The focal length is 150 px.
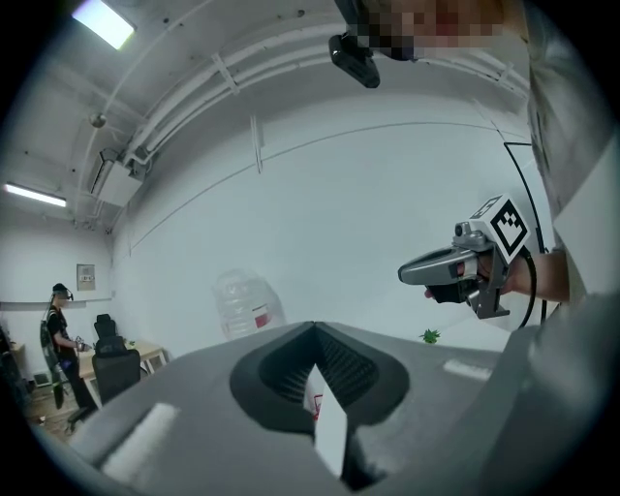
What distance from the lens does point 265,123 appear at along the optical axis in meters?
1.01

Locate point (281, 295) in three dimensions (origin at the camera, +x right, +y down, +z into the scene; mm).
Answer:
(-184, 285, 845)

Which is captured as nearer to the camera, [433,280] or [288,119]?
[433,280]

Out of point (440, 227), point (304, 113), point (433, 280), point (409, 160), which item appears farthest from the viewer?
point (304, 113)

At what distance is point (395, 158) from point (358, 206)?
0.43m

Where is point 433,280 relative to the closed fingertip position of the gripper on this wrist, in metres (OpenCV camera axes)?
(0.146, -0.013, 0.043)

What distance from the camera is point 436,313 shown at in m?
0.67

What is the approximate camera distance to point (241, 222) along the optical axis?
940 mm

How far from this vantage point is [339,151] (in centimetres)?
85.4

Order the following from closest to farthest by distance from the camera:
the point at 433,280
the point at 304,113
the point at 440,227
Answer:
1. the point at 433,280
2. the point at 440,227
3. the point at 304,113

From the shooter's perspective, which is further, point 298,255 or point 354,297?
point 298,255

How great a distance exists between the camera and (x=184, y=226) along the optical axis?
1067mm

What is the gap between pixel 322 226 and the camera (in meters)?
0.83

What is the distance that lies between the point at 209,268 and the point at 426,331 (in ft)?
4.71

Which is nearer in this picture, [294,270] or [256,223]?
[294,270]

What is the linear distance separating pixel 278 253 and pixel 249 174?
641 mm

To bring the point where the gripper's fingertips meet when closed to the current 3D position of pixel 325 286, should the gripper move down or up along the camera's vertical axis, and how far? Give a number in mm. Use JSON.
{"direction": "down", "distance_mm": 159}

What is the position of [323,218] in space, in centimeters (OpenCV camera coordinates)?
(6.4, -17.6, 83.8)

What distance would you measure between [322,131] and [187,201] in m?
1.32

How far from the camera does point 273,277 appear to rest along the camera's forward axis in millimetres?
863

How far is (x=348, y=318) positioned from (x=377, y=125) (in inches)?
51.78

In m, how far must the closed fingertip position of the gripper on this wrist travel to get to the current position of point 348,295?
0.72

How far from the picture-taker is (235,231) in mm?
944

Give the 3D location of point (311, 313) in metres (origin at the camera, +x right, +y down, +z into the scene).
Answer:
(-0.004, 0.376, 0.804)

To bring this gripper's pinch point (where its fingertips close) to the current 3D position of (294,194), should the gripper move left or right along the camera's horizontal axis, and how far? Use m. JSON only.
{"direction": "left", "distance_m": 0.116}

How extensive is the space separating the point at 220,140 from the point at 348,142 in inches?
47.69

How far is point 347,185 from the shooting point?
2.709ft
